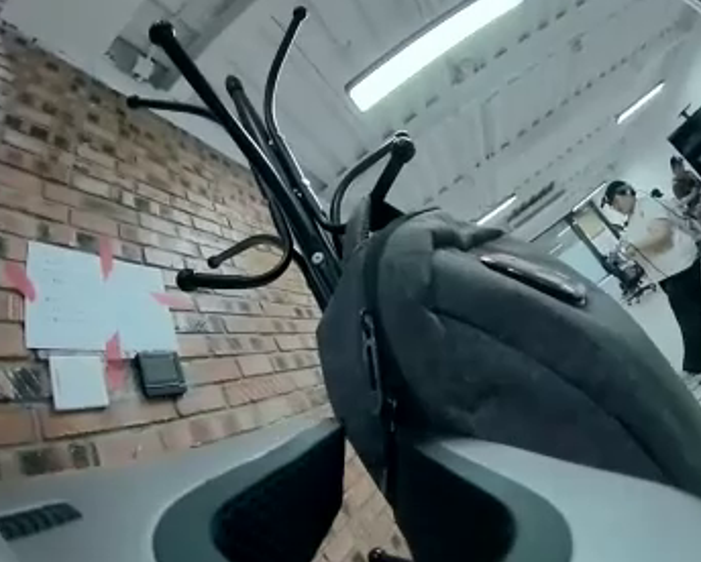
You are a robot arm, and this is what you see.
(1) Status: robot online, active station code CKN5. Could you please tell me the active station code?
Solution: It is CKN5.
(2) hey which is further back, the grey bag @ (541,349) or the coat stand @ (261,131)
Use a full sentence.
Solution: Out of the grey bag @ (541,349) and the coat stand @ (261,131), the one further from the camera is the coat stand.
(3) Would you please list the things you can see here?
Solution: A coat stand, a bag, a brick wall with taped-up paper, ceiling lights, people and gripper fingers.
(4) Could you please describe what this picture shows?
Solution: A tilted view from a gripper shows a dark grey bag by a black coat stand, with a brick wall on the left and people in the background on the right.
